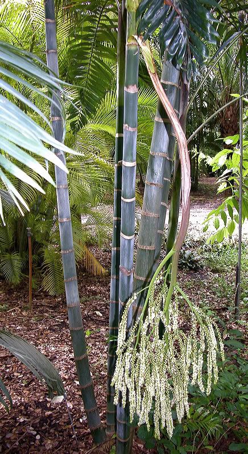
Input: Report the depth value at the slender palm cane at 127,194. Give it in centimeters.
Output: 242.3
